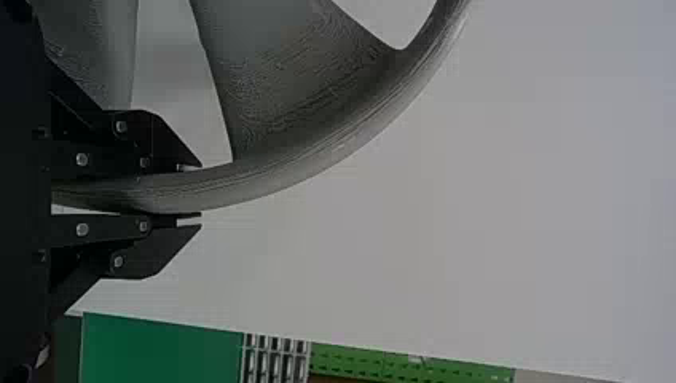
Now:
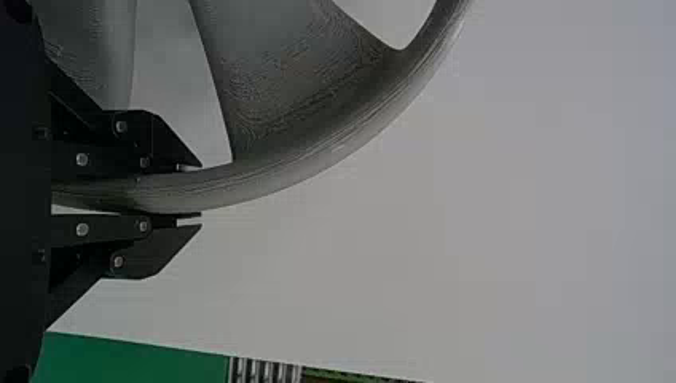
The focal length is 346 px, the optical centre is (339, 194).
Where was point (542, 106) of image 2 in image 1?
[493, 133]
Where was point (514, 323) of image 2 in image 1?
[476, 305]
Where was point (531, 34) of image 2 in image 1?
[483, 78]
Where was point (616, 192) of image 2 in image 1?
[554, 200]
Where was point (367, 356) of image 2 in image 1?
[360, 333]
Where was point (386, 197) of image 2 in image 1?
[372, 206]
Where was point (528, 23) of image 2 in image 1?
[480, 70]
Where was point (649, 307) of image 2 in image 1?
[584, 291]
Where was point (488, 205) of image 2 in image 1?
[453, 211]
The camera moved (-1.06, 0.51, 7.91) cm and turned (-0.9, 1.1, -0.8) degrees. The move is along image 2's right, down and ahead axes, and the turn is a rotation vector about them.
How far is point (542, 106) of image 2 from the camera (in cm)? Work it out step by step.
Same point in image 1: (493, 133)
Lens distortion: small
Corrected for the turn = (493, 133) rotated by (0.9, -1.1, 0.8) degrees = (486, 130)
Parallax in x = 486 − 542 = -56 px
Pixels from centre = 486 − 339 = 147 px
Depth = (focal length × move right − pixels from centre × move ahead) ÷ parallax = (346 × (-1.06) − 147 × 7.91) ÷ (-56) = (-366.76 − 1162.77) ÷ (-56) = -1529.53 ÷ (-56) = 27.3 cm
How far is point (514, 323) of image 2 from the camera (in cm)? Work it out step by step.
Same point in image 1: (476, 305)
Lens distortion: small
Corrected for the turn = (476, 305) rotated by (0.9, -1.1, 0.8) degrees = (466, 300)
Parallax in x = 466 − 514 = -48 px
Pixels from centre = 466 − 339 = 127 px
Depth = (focal length × move right − pixels from centre × move ahead) ÷ parallax = (346 × (-1.06) − 127 × 7.91) ÷ (-48) = (-366.76 − 1004.57) ÷ (-48) = -1371.33 ÷ (-48) = 28.6 cm
